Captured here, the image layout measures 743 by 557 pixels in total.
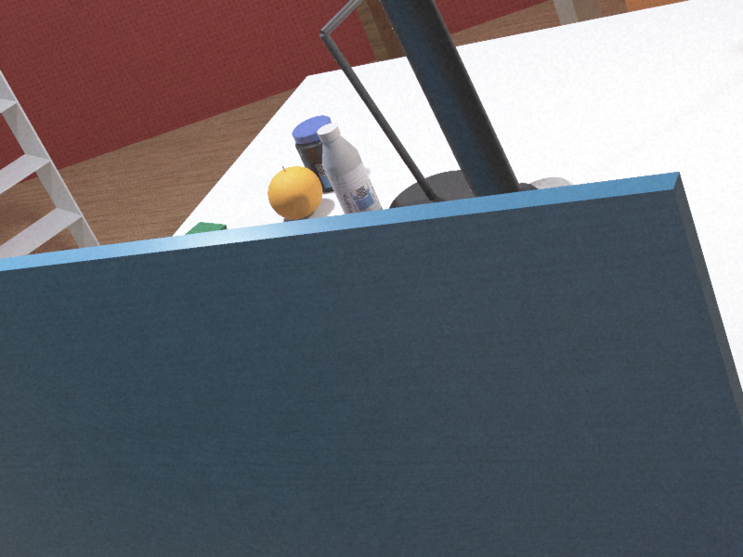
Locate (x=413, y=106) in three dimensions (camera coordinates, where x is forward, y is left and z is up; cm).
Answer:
(206.6, -7.0, 28.5)

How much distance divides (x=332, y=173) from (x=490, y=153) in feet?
1.766

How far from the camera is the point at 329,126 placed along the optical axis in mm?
1715

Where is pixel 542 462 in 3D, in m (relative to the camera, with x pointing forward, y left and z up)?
(0.915, -0.125, -0.135)

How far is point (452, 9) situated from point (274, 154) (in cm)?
268.6

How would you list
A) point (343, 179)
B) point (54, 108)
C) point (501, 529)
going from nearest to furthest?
point (501, 529) < point (343, 179) < point (54, 108)

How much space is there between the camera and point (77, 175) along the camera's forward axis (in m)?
4.931

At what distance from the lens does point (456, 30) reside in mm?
4683

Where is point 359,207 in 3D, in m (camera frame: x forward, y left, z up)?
(1.745, 0.016, 0.099)

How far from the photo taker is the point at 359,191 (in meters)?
1.735

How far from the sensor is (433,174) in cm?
178.5

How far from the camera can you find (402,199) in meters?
1.758

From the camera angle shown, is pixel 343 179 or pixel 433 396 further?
pixel 343 179

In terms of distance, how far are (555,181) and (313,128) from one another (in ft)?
1.419

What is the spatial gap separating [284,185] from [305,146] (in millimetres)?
82

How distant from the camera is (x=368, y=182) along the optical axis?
1.743m

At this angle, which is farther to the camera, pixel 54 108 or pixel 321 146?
pixel 54 108

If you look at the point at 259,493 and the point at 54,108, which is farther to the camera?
the point at 54,108

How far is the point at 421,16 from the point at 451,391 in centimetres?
41.0

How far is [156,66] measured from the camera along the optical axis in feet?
15.805

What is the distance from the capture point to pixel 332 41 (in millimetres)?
1572

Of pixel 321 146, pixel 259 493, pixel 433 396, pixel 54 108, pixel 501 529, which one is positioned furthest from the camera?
pixel 54 108

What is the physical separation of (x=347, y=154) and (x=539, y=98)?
0.364m
